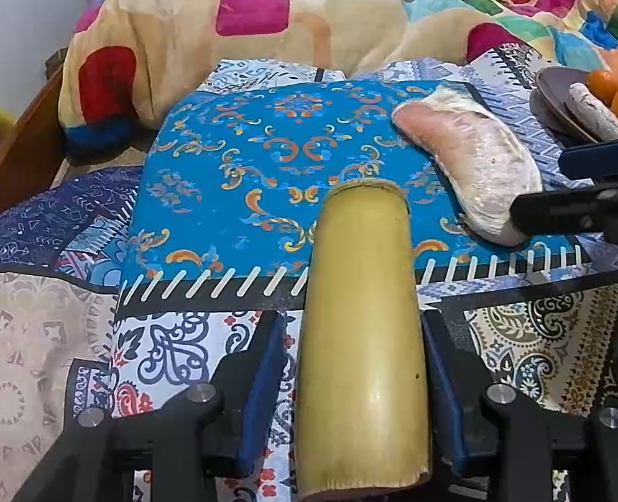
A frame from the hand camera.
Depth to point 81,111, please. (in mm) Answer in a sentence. The range from the camera to point 81,111 is 426 mm.
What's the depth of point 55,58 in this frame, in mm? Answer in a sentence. Point 55,58 is at a depth of 1141 mm.
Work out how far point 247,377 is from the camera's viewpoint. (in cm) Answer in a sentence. In camera coordinates, point 247,377 has a depth of 8.8 cm.
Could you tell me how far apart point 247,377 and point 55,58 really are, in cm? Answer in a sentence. Taking depth into account, point 247,377 and point 55,58 are 166.3 cm apart.
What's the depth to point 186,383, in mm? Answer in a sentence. Measured from the camera, point 186,383 is 117 mm away.
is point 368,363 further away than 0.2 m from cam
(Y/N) N.
